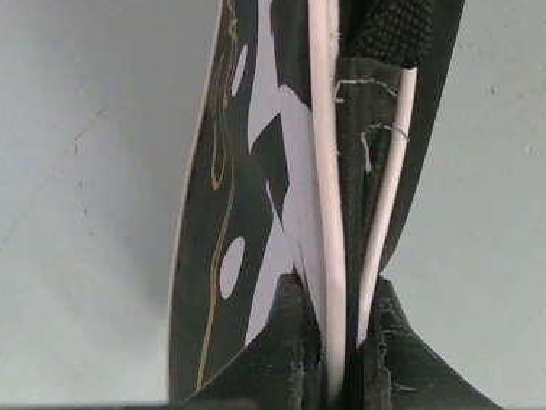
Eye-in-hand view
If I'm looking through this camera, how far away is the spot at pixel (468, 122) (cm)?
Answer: 29.0 centimetres
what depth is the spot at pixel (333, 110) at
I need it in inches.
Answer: 3.8 inches
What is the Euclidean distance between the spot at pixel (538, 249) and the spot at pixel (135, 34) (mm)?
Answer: 239 millimetres
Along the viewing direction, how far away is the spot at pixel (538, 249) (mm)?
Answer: 276 millimetres
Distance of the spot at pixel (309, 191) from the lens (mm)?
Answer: 100 millimetres
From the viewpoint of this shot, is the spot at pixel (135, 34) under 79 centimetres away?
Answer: yes
